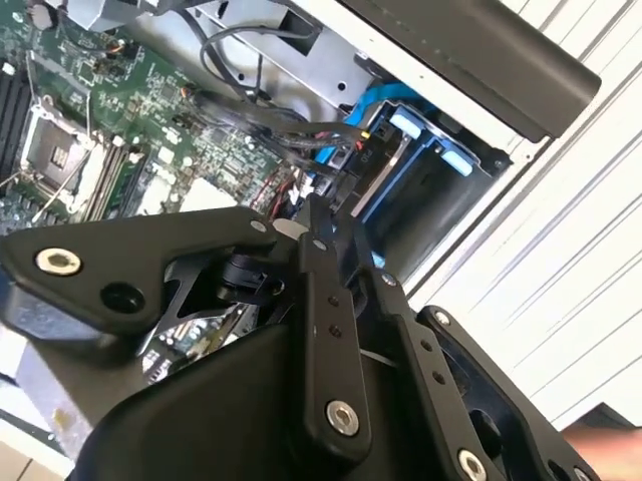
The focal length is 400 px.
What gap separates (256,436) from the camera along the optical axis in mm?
64

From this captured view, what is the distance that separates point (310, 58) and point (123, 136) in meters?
0.224

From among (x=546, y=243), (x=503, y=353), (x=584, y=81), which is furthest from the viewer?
(x=503, y=353)

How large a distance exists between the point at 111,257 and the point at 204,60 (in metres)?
0.327

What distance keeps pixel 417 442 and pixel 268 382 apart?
30 mm

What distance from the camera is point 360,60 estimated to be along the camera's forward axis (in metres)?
0.209

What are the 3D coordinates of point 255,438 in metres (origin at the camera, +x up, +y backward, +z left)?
(-0.032, -0.064, 0.010)

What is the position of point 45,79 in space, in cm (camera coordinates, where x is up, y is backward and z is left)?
(15.2, -37.4, 26.1)

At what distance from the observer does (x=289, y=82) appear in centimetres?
34.3

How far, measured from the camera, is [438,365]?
0.288 ft

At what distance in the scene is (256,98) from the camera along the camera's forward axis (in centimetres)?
33.9

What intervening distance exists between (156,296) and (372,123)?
15.9 cm

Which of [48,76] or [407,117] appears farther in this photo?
[48,76]

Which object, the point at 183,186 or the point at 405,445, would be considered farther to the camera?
the point at 183,186

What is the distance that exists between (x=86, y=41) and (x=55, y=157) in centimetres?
12.2

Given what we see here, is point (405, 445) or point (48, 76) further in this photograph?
point (48, 76)

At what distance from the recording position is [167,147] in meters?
0.376

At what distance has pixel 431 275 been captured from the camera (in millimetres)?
217

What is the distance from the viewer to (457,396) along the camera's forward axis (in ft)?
0.267

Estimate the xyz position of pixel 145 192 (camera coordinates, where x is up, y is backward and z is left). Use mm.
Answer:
(46, -398, 175)

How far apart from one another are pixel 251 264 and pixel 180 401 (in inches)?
1.89

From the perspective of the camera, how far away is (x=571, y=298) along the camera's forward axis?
372mm

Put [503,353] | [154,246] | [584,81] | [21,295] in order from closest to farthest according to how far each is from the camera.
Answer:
[21,295], [154,246], [584,81], [503,353]
